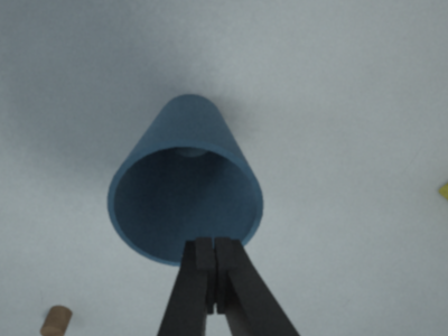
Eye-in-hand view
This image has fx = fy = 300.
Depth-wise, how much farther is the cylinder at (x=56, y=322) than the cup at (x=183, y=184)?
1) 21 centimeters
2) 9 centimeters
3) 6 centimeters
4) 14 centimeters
2
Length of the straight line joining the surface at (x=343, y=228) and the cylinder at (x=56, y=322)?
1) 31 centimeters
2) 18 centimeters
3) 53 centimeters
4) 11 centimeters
1
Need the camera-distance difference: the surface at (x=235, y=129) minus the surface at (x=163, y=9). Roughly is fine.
4 centimeters
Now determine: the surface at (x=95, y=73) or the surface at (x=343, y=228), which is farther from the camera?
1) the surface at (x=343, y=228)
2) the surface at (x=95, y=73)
1
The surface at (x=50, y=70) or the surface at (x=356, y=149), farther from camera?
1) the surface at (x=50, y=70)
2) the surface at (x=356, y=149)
2
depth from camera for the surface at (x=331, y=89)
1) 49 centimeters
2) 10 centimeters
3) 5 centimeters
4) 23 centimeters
4
